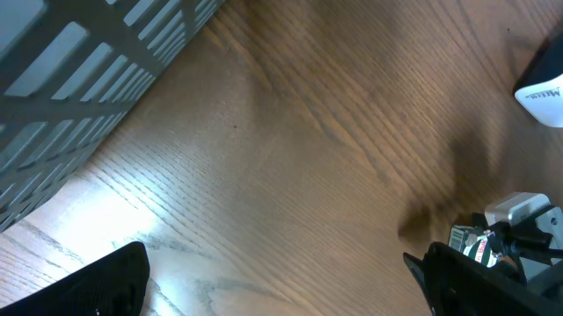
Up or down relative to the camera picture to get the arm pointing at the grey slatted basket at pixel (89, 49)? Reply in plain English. The gripper should go up.
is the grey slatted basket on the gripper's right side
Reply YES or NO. NO
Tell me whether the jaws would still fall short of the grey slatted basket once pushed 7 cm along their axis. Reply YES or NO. NO
